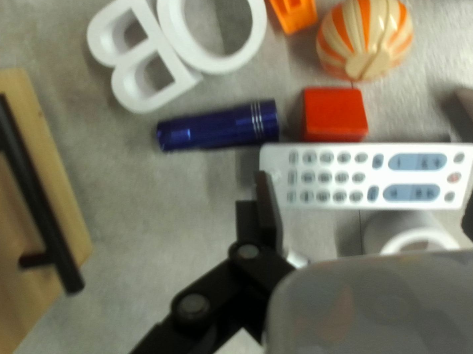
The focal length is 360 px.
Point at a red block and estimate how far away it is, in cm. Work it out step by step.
Location: (335, 121)
Edge pixels: (303, 114), (365, 114)
Apparent size = 365 - 303 = 62 px
True size ≈ 4.0 cm
Depth = focal length · true size / apparent size = 360 · 4.0 / 62 = 23.2 cm
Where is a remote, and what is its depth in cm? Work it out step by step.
Location: (359, 175)
Edge pixels: (367, 143), (367, 208)
Apparent size = 208 - 143 = 65 px
True size ≈ 4.9 cm
Depth = focal length · true size / apparent size = 360 · 4.9 / 65 = 27.1 cm
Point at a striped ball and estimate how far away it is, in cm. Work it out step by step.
Location: (366, 32)
Edge pixels: (316, 38), (412, 38)
Apparent size = 412 - 316 = 96 px
True size ≈ 5.8 cm
Depth = focal length · true size / apparent size = 360 · 5.8 / 96 = 21.8 cm
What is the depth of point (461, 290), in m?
0.073
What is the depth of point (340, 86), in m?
0.260
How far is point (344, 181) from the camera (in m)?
0.261
